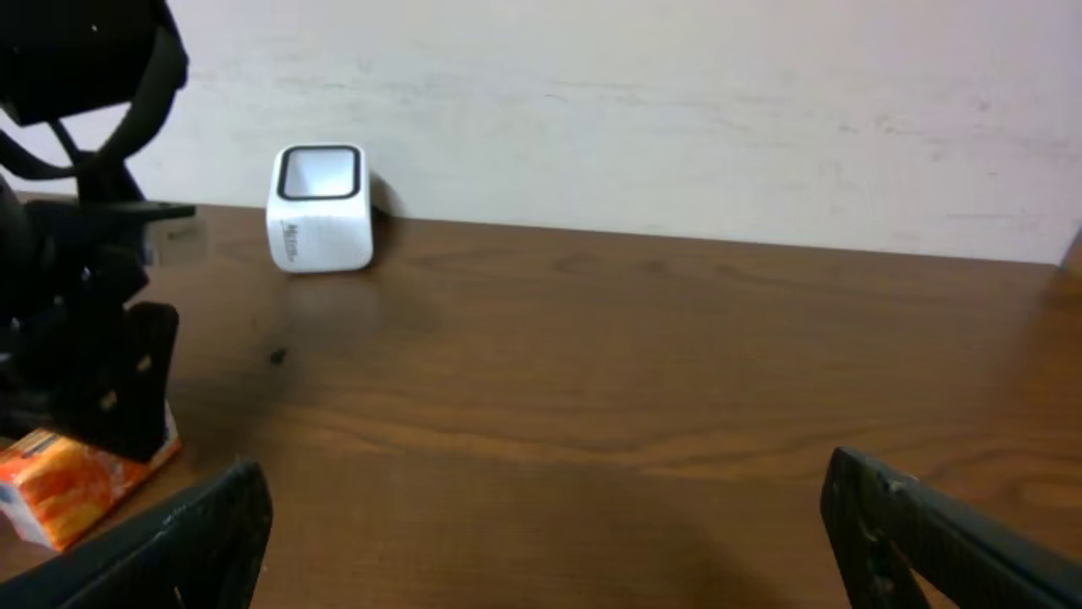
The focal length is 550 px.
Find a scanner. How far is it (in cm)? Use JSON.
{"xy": [323, 208], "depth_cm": 47.6}
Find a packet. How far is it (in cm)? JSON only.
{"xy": [76, 479], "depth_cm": 25.6}
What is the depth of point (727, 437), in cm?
34.2
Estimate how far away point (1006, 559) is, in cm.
6.0
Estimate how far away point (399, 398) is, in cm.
36.1
